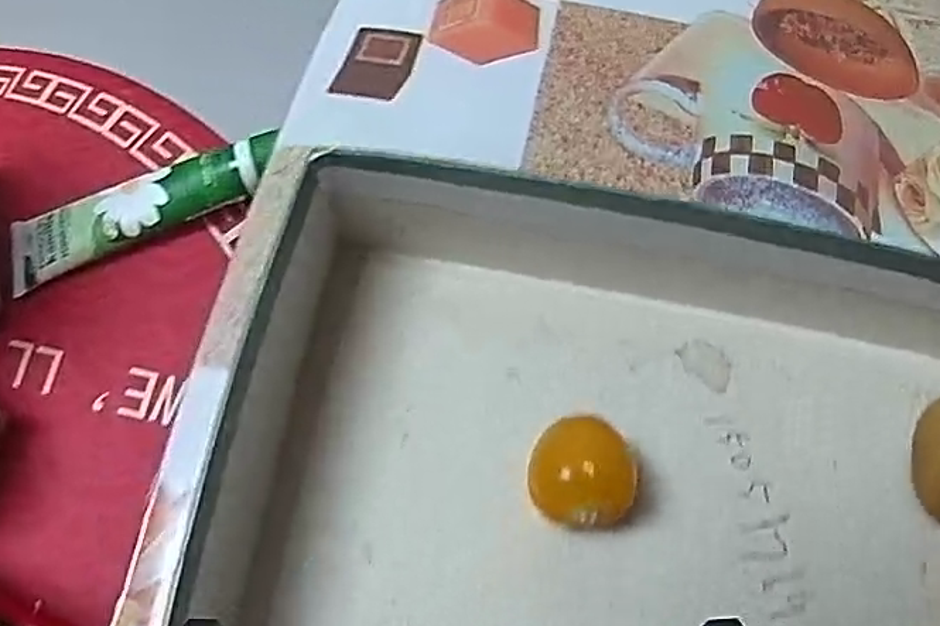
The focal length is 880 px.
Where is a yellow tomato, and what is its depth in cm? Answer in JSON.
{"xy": [583, 472], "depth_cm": 16.9}
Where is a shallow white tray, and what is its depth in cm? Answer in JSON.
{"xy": [766, 279], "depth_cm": 18.2}
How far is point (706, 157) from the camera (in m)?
0.214
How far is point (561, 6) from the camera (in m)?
0.231
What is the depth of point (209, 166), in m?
0.416
